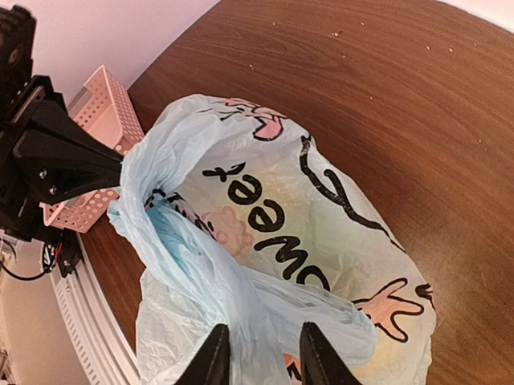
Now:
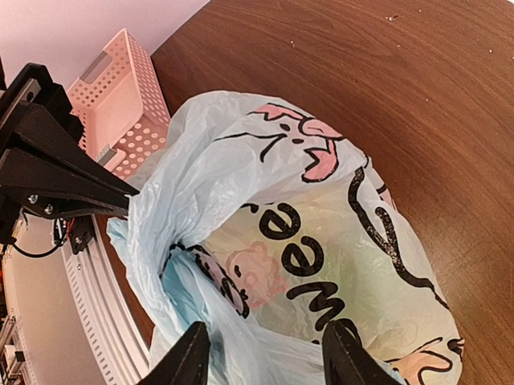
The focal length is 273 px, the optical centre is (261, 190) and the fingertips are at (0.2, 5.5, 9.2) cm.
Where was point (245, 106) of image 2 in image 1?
[211, 99]
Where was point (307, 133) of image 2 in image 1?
[258, 112]
